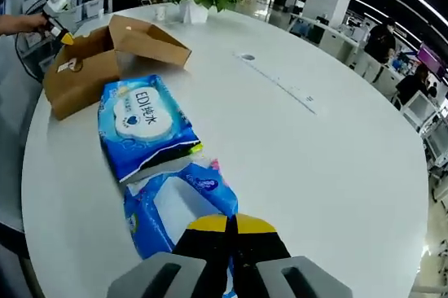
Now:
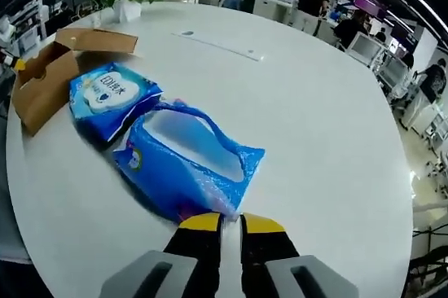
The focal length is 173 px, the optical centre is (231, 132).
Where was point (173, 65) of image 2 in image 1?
[221, 96]
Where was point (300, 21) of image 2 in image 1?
[363, 63]
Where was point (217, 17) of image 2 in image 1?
[283, 44]
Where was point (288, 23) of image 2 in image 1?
[351, 63]
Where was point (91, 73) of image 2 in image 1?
[129, 81]
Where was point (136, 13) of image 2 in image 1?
[202, 18]
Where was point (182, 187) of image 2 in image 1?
hidden
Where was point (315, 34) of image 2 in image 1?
[375, 81]
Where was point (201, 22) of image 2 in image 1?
[266, 47]
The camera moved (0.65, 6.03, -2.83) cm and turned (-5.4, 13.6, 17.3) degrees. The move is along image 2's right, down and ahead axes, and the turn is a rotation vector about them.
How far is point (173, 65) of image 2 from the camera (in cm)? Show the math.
Same point in image 1: (221, 96)
Lens distortion: too large to triangulate
Depth by eye ≈ 31.5 cm
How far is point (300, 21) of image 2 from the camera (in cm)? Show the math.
Same point in image 1: (363, 63)
Lens distortion: too large to triangulate
Depth by eye ≈ 210.3 cm
